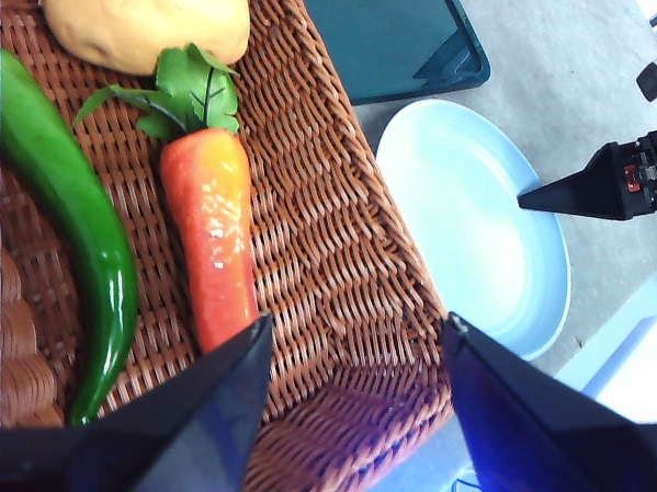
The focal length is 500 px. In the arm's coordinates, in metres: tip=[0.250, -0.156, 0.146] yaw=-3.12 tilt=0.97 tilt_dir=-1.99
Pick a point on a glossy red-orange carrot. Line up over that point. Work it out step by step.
Glossy red-orange carrot: at (214, 233)
Spot straight below the gripper: (207, 400)
Error right in the picture ≈ -0.020 m
Error up in the picture ≈ 0.064 m
Picture right, in the arm's axes = (cos(yaw), sin(yaw)) = (cos(-3.12), sin(-3.12)) = (-1.000, -0.022)
Picture up, in the arm's axes = (-sin(yaw), cos(yaw)) = (0.022, -1.000)
Move = error right · picture right + error up · picture up = -0.020 · (-1.000, -0.022) + 0.064 · (0.022, -1.000) = (0.021, -0.064) m
New position = tip + move = (0.250, -0.156) + (0.021, -0.064) = (0.271, -0.220) m
Distance to move = √(0.021² + (-0.064)²) = 0.067 m
Lined up before moving (within 0.02 m)? 0.067 ≥ 0.02, so no
